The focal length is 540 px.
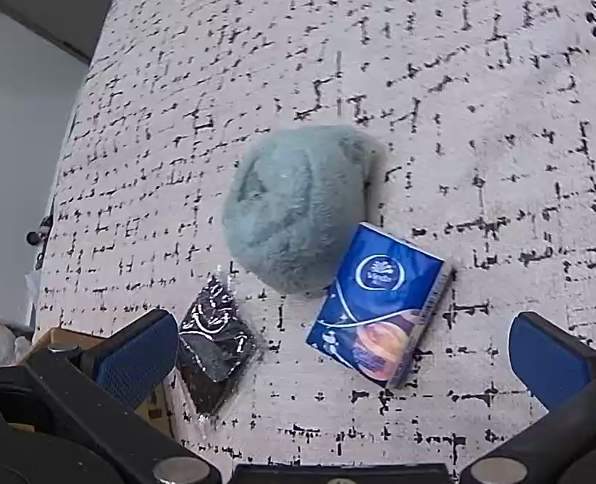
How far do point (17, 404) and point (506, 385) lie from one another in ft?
0.696

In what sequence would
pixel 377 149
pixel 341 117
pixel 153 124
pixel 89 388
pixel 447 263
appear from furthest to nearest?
pixel 153 124 > pixel 341 117 > pixel 377 149 > pixel 447 263 > pixel 89 388

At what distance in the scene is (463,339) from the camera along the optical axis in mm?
254

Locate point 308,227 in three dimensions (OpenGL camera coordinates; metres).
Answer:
(0.005, 0.007, -0.269)

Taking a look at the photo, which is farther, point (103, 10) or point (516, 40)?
point (103, 10)

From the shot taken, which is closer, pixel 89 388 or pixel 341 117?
pixel 89 388

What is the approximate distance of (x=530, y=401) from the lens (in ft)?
0.733

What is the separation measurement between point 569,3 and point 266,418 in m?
0.298

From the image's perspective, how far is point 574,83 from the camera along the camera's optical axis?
9.60 inches

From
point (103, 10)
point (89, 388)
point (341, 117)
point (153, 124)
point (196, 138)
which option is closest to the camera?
point (89, 388)

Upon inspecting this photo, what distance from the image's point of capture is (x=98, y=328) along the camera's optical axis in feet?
1.590

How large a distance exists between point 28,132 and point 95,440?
5.477 feet

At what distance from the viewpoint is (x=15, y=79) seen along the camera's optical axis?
1.465 meters

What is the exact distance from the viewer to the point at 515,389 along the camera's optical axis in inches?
9.03

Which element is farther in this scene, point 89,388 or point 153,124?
point 153,124

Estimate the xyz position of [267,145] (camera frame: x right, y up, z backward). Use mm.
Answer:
(-17, 54, -300)

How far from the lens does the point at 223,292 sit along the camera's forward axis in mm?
377

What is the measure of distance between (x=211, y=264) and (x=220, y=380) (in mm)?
89

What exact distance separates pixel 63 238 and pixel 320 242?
1.325 feet

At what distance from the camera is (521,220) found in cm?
24.8

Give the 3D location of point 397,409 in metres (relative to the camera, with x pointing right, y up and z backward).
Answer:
(0.049, -0.086, -0.266)

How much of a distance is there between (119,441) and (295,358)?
25.4cm

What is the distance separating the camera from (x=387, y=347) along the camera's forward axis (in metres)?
0.256
